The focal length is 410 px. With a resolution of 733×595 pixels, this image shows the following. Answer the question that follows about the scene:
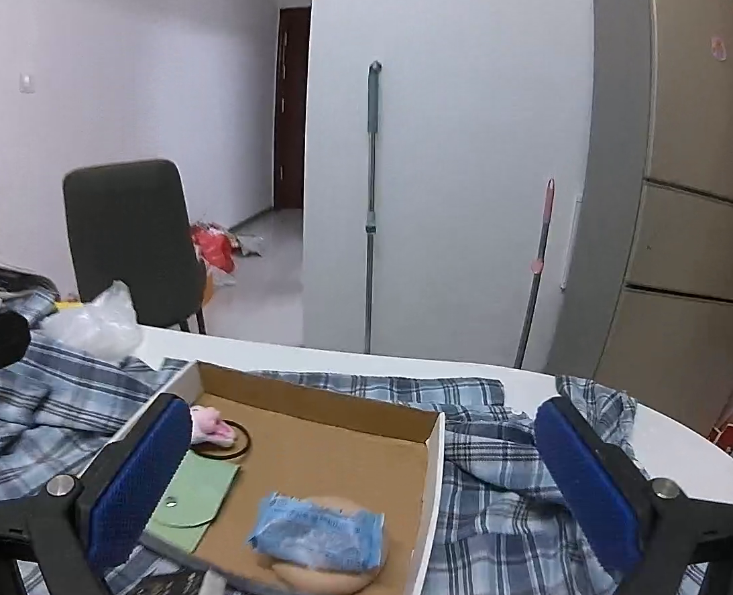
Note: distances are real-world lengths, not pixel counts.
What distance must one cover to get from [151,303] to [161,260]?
5.04 inches

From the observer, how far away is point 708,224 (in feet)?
2.349

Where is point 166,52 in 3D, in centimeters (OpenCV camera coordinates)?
(-127.6, -155.3, 206.4)

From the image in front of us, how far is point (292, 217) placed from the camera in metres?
4.009

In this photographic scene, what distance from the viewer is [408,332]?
153.0 cm

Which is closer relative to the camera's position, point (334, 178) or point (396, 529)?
point (396, 529)

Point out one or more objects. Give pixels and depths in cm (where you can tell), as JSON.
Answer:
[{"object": "green pouch", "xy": [191, 499], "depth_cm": 26.5}, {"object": "pink-and-white plush hair tie", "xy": [212, 427]}, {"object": "shallow cardboard box", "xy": [432, 476], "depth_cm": 28.3}, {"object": "blue plaid shirt", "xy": [503, 556], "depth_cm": 24.5}, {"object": "clear bag", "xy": [100, 323]}, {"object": "dark chair", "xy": [131, 240], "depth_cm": 97.3}]

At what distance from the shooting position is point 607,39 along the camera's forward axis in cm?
87.1

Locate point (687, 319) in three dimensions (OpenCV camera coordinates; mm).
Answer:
(818, 68, 815)

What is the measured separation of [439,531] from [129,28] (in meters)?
2.603

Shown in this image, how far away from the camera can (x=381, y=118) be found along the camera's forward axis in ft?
4.116

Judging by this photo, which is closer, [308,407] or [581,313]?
[308,407]

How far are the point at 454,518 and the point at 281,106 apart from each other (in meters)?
4.209

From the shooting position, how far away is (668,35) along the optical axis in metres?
0.578

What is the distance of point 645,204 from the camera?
2.459 ft

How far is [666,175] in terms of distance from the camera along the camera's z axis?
71.0 centimetres

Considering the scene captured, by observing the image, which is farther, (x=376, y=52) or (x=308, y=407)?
(x=376, y=52)

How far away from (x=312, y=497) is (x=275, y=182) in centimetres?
418.3
